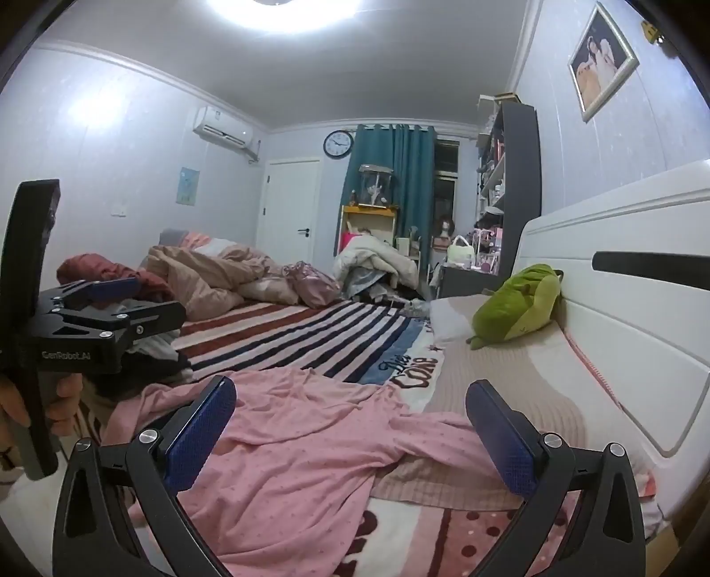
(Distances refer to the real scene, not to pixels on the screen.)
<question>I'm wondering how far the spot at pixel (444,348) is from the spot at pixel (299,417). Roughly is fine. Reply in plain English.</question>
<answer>Straight-line distance, the spot at pixel (299,417) to the spot at pixel (444,348): 25 inches.</answer>
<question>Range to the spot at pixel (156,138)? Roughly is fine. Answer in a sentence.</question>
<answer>Relative to the camera, the spot at pixel (156,138) sits at a depth of 71 inches.</answer>
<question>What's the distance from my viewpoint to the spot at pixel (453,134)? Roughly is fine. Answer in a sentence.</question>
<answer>The distance between the camera and the spot at pixel (453,134) comes out to 109 inches.</answer>
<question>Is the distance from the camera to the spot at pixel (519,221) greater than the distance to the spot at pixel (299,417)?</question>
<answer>Yep</answer>
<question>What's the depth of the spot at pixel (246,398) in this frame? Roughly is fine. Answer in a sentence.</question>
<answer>Relative to the camera, the spot at pixel (246,398) sits at a depth of 19 inches.</answer>
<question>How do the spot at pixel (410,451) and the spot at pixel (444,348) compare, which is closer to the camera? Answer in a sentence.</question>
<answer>Between the spot at pixel (410,451) and the spot at pixel (444,348), the one that comes first in depth is the spot at pixel (410,451).</answer>
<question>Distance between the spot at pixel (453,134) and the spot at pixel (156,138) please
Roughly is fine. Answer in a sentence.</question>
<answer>Taking depth into account, the spot at pixel (453,134) and the spot at pixel (156,138) are 133 inches apart.</answer>
